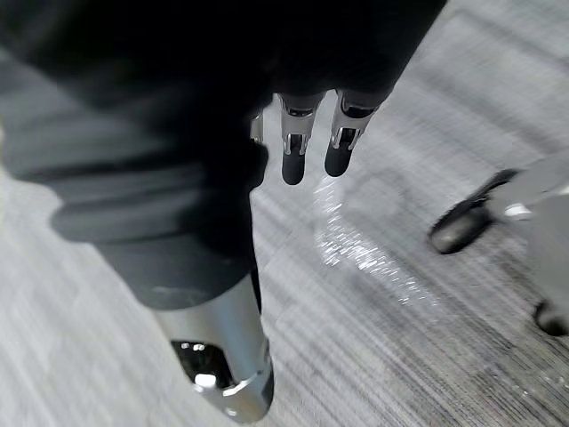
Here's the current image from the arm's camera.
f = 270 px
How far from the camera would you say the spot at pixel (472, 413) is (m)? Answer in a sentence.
The spot at pixel (472, 413) sits 0.496 metres from the camera.

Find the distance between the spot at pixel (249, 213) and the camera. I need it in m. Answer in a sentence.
In camera coordinates, the spot at pixel (249, 213) has a depth of 0.065 metres.

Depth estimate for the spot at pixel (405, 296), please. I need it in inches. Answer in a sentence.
The distance between the lens and the spot at pixel (405, 296) is 21.2 inches.

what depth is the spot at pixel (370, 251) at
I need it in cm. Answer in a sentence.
From where the picture was taken, the spot at pixel (370, 251) is about 56.7 centimetres away.

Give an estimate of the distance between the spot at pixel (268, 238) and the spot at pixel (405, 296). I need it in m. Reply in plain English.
Straight-line distance, the spot at pixel (268, 238) to the spot at pixel (405, 296): 0.322 metres.

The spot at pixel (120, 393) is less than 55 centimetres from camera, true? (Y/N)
N

